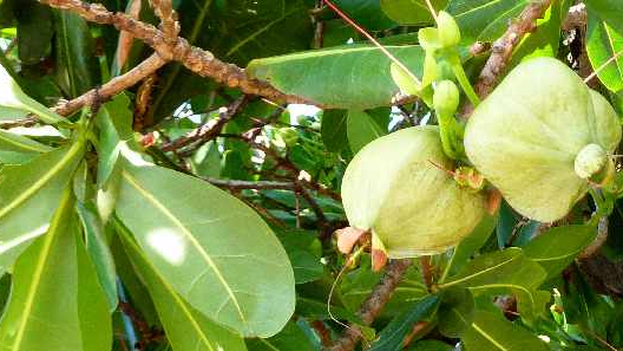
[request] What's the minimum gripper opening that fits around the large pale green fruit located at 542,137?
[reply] Probably around 0.095 metres.
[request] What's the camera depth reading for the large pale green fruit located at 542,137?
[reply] Roughly 1.033 metres.
